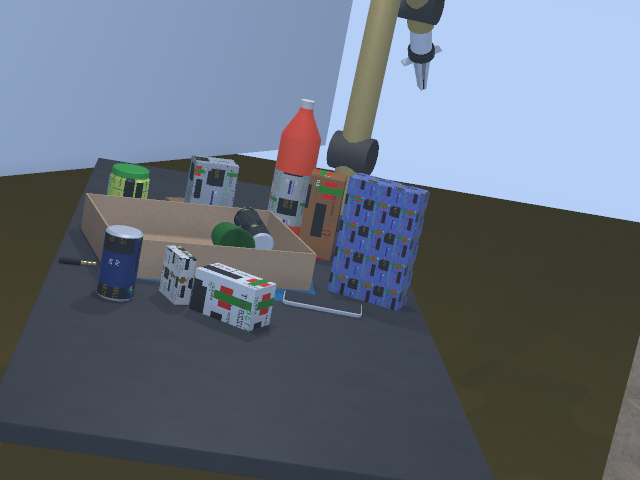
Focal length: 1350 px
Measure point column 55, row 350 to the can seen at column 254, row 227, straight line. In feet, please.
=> 2.4 feet or so.
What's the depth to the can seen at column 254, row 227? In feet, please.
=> It's about 9.0 feet away.
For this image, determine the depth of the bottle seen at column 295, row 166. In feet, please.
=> 9.5 feet, roughly.
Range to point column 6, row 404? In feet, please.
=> About 6.1 feet from the camera.
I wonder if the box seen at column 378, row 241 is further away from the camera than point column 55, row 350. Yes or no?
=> Yes.
